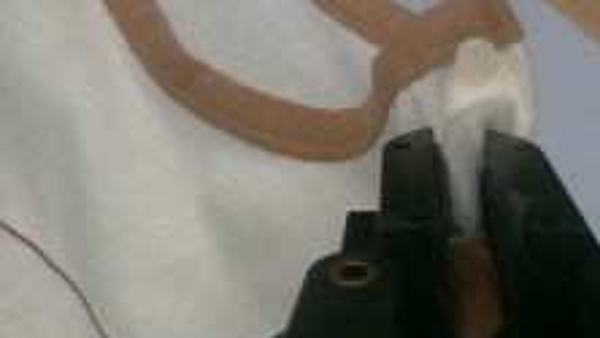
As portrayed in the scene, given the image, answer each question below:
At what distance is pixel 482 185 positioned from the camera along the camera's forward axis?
9.3 centimetres

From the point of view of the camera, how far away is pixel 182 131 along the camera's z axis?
0.476 feet

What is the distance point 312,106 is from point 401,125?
29mm

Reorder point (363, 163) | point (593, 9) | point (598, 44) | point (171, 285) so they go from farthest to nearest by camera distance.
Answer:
point (593, 9) > point (598, 44) > point (171, 285) > point (363, 163)

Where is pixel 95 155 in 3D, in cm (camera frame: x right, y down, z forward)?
(-4.8, -0.3, 15.2)

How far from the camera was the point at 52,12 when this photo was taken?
15.8 cm

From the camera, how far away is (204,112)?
14.2 cm

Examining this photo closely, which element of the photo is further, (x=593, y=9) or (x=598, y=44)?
(x=593, y=9)

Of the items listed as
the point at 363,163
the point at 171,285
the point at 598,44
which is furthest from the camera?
the point at 598,44

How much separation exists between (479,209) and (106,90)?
0.100 m

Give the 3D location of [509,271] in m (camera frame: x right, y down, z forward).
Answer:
(0.028, 0.014, 0.075)

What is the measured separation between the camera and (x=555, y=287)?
7.0cm

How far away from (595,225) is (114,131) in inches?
8.72

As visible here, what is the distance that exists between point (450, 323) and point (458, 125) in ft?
0.107

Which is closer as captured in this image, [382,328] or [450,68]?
[382,328]

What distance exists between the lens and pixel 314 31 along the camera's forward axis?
132 millimetres

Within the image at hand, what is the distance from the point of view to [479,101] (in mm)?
93

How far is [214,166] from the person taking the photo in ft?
0.461

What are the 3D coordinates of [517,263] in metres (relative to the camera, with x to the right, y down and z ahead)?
(0.028, 0.012, 0.072)

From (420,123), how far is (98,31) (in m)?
0.093

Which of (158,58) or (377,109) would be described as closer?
(377,109)

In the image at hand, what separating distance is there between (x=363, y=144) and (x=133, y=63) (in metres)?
0.065

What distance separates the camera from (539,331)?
2.82 inches
